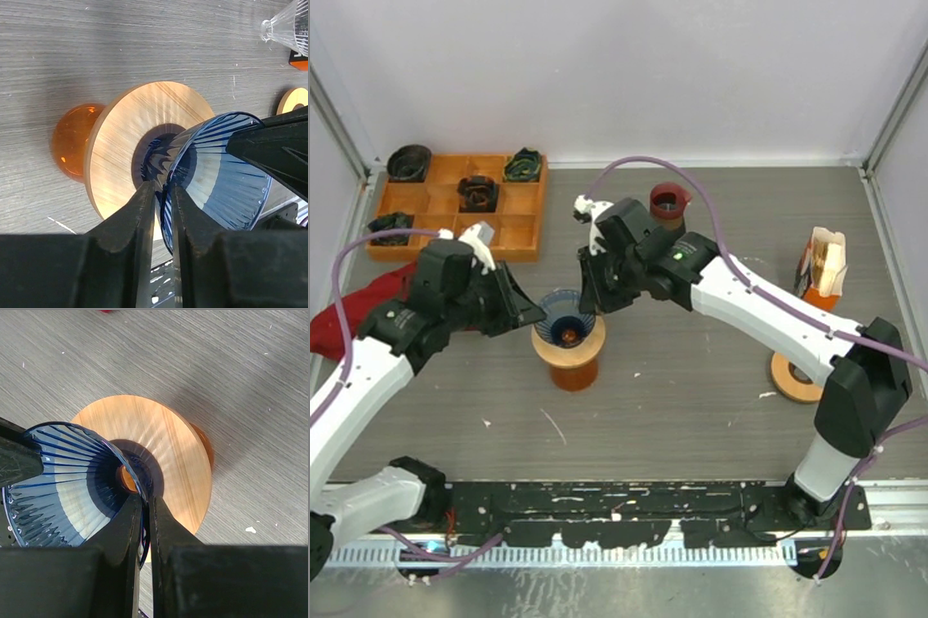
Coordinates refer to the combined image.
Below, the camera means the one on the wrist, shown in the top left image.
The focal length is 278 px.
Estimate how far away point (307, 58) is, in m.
0.50
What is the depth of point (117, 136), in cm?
17.9
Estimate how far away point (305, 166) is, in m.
0.17
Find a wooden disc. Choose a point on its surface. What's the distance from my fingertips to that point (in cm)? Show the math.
Where the fingertips would meet: pixel (160, 189), depth ≈ 14.9 cm
Wooden disc: pixel (118, 147), depth ≈ 18.0 cm
Forward = object depth - fingertip depth = 18.0 - 14.9 = 3.1 cm
Right of the fingertips ≈ -2.8 cm
Down from the fingertips ≈ -2.3 cm
Straight-line distance = √(forward² + right² + down²) = √(3.1² + (-2.8)² + (-2.3)²) = 4.8 cm
